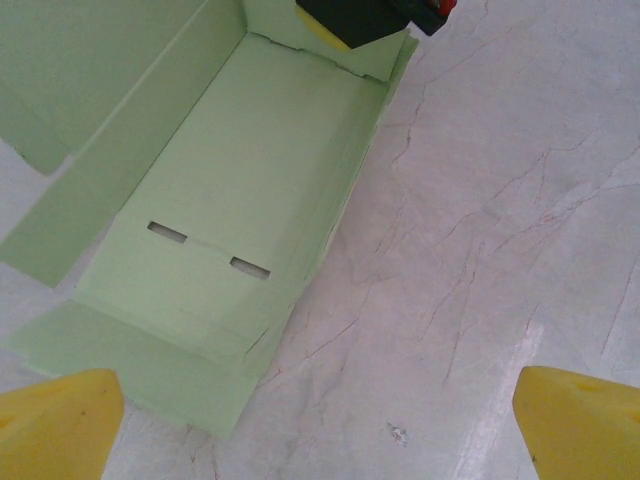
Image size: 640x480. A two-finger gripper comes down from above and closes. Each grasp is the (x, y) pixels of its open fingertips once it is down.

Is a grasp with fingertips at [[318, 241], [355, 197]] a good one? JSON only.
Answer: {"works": false, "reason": "too_narrow"}

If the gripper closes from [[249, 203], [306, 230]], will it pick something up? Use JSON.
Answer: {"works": false, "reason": "misses"}

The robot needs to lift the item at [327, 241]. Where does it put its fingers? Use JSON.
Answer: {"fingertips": [[316, 206], [361, 224]]}

